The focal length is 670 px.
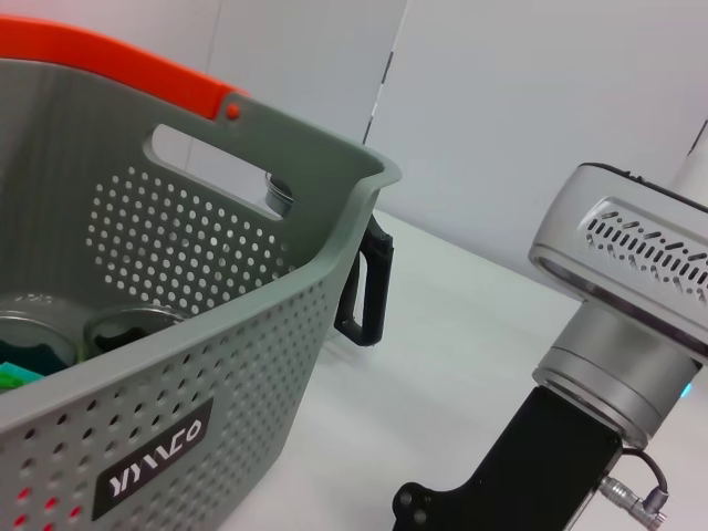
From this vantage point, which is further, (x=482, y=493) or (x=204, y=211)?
(x=204, y=211)

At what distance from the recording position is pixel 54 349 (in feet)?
1.25

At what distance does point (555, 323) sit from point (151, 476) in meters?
0.61

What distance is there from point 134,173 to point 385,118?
1.830 feet

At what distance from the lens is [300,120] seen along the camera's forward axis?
392mm

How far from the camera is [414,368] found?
571 mm

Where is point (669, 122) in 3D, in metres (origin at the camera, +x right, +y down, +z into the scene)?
(0.387, -0.177, 0.817)

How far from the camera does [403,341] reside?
0.61 m

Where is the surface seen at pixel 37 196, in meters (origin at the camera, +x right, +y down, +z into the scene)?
(-0.204, -0.048, 0.448)

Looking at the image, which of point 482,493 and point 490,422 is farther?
point 490,422

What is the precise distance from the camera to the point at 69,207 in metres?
0.46

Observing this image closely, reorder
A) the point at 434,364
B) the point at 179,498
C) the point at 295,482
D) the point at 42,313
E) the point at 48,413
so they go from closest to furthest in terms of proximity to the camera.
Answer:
the point at 48,413
the point at 179,498
the point at 295,482
the point at 42,313
the point at 434,364

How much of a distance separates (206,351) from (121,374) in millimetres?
52

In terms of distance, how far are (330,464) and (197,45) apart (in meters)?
0.36

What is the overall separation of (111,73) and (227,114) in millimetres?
82

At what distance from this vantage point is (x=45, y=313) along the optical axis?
469mm

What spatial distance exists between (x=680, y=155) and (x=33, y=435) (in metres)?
0.82

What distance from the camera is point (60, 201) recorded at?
0.46 m

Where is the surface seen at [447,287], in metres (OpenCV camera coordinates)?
(0.115, 0.020, 0.773)

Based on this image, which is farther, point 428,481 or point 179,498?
point 428,481

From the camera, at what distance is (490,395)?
0.57 meters

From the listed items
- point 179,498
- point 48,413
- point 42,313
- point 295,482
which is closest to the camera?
point 48,413

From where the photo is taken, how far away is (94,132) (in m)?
0.44
